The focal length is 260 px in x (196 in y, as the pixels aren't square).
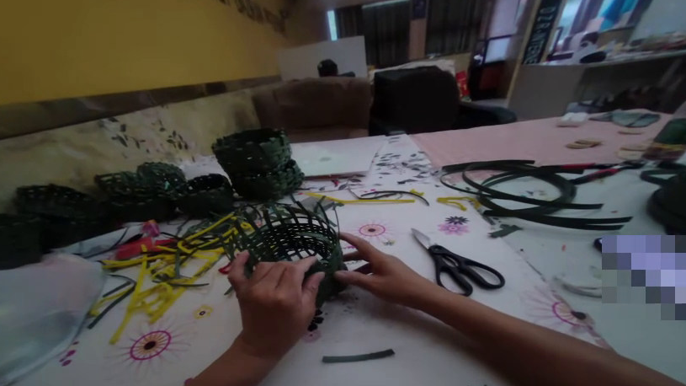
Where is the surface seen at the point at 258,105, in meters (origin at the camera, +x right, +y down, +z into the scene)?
(-0.539, -0.708, 1.843)

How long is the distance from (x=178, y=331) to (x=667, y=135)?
1.085 metres

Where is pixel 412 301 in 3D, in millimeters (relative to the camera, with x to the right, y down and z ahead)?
(76, 156, 264)

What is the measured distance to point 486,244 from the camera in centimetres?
43.8

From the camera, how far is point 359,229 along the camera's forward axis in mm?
523

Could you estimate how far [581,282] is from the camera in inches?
13.55

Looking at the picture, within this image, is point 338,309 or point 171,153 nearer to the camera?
point 338,309

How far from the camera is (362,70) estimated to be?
302.1 cm

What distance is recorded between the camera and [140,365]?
0.881ft

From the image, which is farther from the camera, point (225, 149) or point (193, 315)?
point (225, 149)

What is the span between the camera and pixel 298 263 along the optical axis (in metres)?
0.265

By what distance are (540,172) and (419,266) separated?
526 mm

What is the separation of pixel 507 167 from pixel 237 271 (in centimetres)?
75.6

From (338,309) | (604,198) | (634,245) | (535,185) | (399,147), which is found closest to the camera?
(338,309)

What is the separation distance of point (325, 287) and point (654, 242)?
472mm

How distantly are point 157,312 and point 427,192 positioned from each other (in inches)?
24.67

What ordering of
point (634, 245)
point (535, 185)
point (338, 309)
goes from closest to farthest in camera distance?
point (338, 309) < point (634, 245) < point (535, 185)

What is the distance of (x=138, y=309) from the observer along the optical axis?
0.362 meters

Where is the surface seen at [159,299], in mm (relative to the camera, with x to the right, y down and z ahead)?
(-300, 225, 376)

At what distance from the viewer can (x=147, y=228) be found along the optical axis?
0.602m

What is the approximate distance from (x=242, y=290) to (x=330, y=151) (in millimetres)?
896

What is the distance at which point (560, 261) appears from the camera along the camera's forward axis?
388 millimetres
